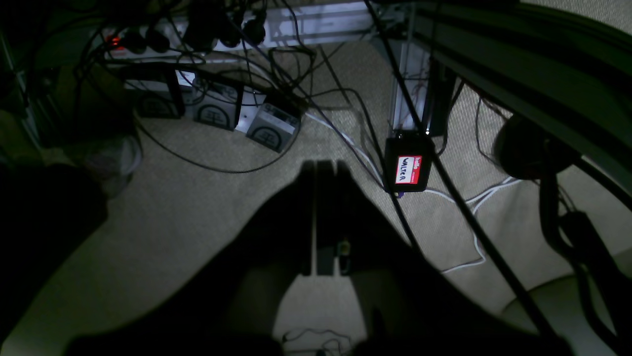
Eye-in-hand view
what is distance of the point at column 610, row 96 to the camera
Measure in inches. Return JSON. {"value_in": 5.5}
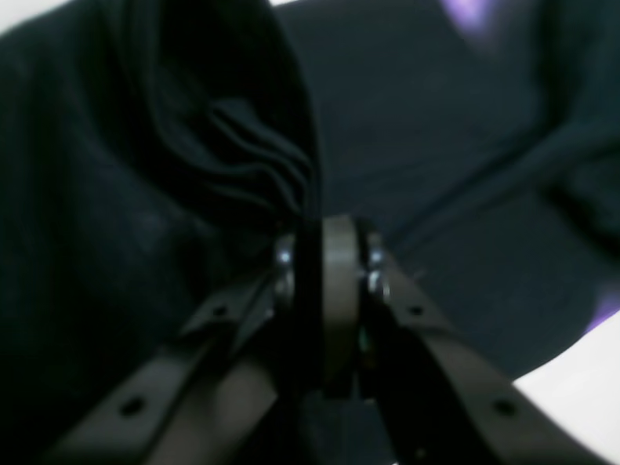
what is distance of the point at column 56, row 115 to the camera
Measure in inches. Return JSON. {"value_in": 5.3}
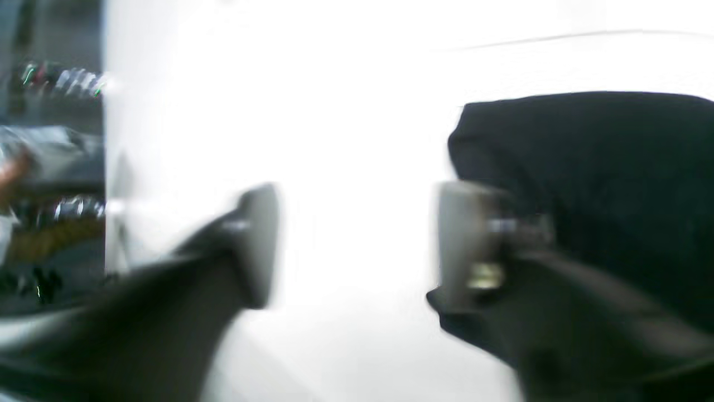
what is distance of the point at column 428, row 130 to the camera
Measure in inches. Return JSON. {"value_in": 10.8}
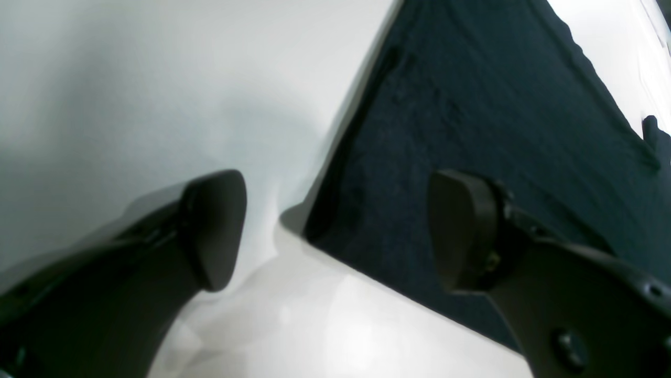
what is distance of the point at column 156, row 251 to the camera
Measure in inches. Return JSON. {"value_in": 2.5}
